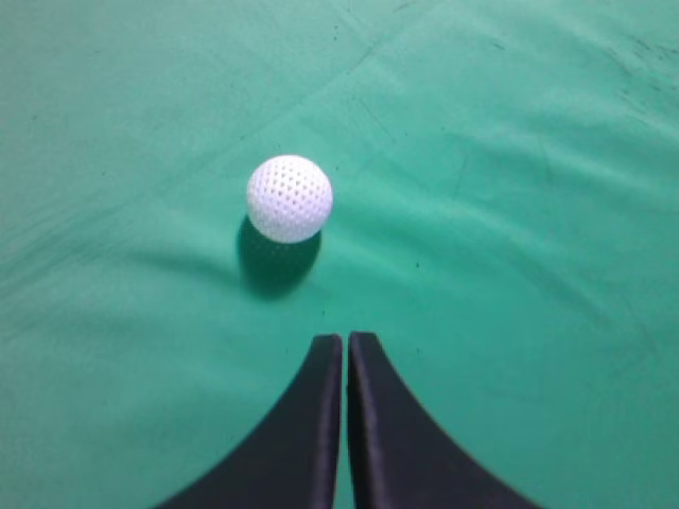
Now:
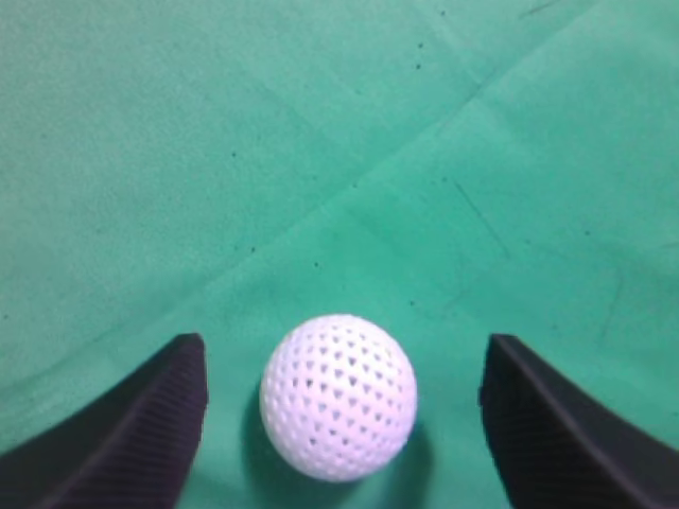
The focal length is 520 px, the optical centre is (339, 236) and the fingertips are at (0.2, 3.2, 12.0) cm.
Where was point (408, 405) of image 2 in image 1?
[327, 202]
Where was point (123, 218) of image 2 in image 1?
[170, 121]
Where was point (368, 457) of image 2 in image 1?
[302, 224]
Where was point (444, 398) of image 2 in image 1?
[356, 222]
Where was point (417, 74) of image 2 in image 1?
[335, 42]
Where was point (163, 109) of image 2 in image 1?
[192, 62]
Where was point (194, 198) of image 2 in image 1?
[209, 110]
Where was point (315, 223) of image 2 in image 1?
[278, 123]
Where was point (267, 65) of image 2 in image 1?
[250, 38]
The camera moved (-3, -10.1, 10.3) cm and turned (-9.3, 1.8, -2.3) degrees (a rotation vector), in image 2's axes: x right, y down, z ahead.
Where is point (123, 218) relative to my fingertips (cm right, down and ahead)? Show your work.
Match in image 1: (170, 121)
Lens distortion: small
Without the rotation = (170, 121) rotated by (9.3, -1.8, 2.3) degrees = (149, 19)
Parallax in y = 19 - 218 = -199 px
Pixels from centre = 19 - 236 = -217 px
Depth = (focal length · move down - pixels from centre · move ahead) / parallax = (520 · (-10.1) - (-217) · 10.3) / (-199) = (-5252 - (-2235.1)) / (-199) = -3016.9 / (-199) = 15.2 cm
Right of the camera = (x - centre x) · depth / focal length = (123 - 339) · 15.2 / 520 = -6.3 cm
Down from the camera = (y - centre y) · depth / focal length = (218 - 236) · 15.2 / 520 = -0.5 cm
Offset = (right, down, depth) - fingertips = (-6.3, -0.5, 15.2) - (0.2, 3.2, 12.0) = (-6.5, -3.7, 3.2) cm
Between the fingers? no
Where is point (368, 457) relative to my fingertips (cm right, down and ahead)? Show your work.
Match in image 1: (302, 224)
Lens distortion: small
Without the rotation = (302, 224) rotated by (9.3, -1.8, 2.3) degrees = (287, 136)
Parallax in y = 136 - 457 = -321 px
Pixels from centre = 136 - 236 = -100 px
Depth = (focal length · move down - pixels from centre · move ahead) / parallax = (520 · (-10.1) - (-100) · 10.3) / (-321) = (-5252 - (-1030)) / (-321) = -4222 / (-321) = 13.2 cm
Right of the camera = (x - centre x) · depth / focal length = (368 - 339) · 13.2 / 520 = 0.7 cm
Down from the camera = (y - centre y) · depth / focal length = (457 - 236) · 13.2 / 520 = 5.6 cm
Offset = (right, down, depth) - fingertips = (0.7, 5.6, 13.2) - (0.2, 3.2, 12.0) = (0.5, 2.4, 1.2) cm
Between the fingers? no
